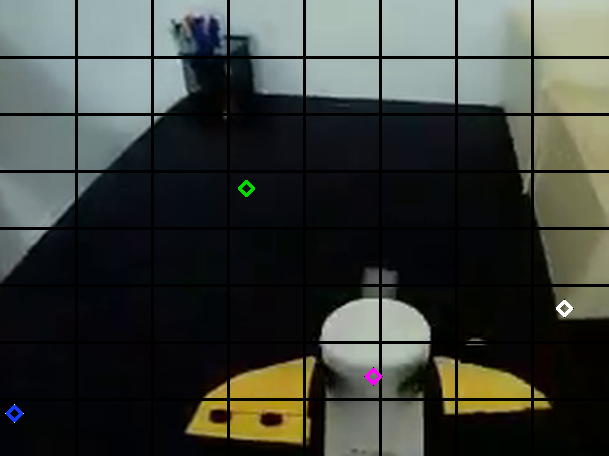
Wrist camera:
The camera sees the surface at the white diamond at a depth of 31.6 centimeters.
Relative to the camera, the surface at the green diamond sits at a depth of 49.1 centimeters.
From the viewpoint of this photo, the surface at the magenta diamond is 10.9 centimeters away.
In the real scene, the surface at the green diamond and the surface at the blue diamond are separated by 30.8 centimeters, point to point.
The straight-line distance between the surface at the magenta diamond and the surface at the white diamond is 26.8 centimeters.
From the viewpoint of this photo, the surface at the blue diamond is 28.6 centimeters away.
